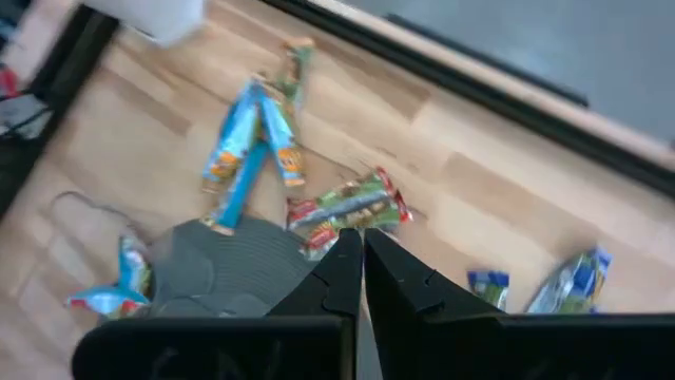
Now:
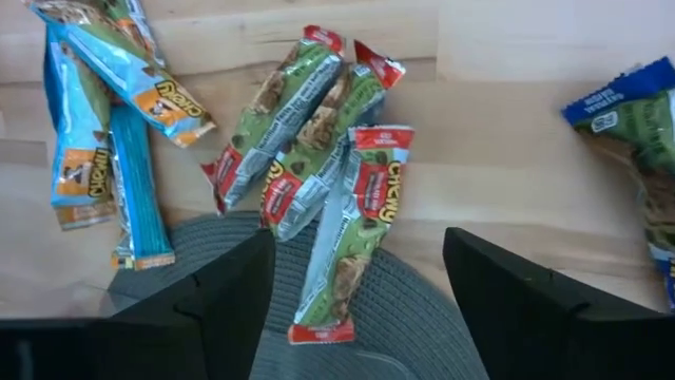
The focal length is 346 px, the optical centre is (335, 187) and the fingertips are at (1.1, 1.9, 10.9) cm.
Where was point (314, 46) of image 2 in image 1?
[379, 181]
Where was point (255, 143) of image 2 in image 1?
[325, 206]
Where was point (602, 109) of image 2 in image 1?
[481, 281]
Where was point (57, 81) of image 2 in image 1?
[238, 114]
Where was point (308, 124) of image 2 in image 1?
[356, 212]
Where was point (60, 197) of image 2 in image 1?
[207, 172]
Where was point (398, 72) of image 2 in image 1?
[409, 218]
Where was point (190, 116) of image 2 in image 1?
[297, 172]
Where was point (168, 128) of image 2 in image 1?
[286, 173]
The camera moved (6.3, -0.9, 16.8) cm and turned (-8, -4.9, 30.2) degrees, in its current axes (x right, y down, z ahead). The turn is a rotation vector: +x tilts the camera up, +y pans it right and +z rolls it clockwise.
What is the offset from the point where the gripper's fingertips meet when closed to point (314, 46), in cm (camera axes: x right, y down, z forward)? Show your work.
Same point in image 1: (379, 181)
Lens distortion: small
Corrected for the turn = (379, 181) rotated by (8, 4.9, -30.2) degrees = (387, 104)
Parallax in x = 387 - 314 = 73 px
Pixels from centre = 387 - 335 = 52 px
Depth = (focal length * move right - pixels from centre * move ahead) / parallax = (346 * 6.3 - 52 * 16.8) / 73 = (2179.8 - 873.6) / 73 = 1306.2 / 73 = 17.9 cm
Right of the camera = (x - centre x) * depth / focal length = (314 - 335) * 17.9 / 346 = -1.1 cm
Down from the camera = (y - centre y) * depth / focal length = (46 - 187) * 17.9 / 346 = -7.3 cm
Offset = (right, down, depth) - fingertips = (-1.1, -7.3, 17.9) - (1.1, 1.9, 10.9) = (-2.2, -9.2, 7.0) cm
Between the fingers? no
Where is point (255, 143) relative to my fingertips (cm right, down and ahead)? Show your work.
Same point in image 1: (325, 206)
Lens distortion: small
Corrected for the turn = (325, 206) rotated by (8, 4.9, -30.2) degrees = (352, 155)
Parallax in x = 352 - 255 = 97 px
Pixels from centre = 352 - 335 = 17 px
Depth = (focal length * move right - pixels from centre * move ahead) / parallax = (346 * 6.3 - 17 * 16.8) / 97 = (2179.8 - 285.6) / 97 = 1894.2 / 97 = 19.5 cm
Right of the camera = (x - centre x) * depth / focal length = (255 - 335) * 19.5 / 346 = -4.5 cm
Down from the camera = (y - centre y) * depth / focal length = (143 - 187) * 19.5 / 346 = -2.5 cm
Offset = (right, down, depth) - fingertips = (-4.5, -2.5, 19.5) - (1.1, 1.9, 10.9) = (-5.6, -4.4, 8.6) cm
Between the fingers? no
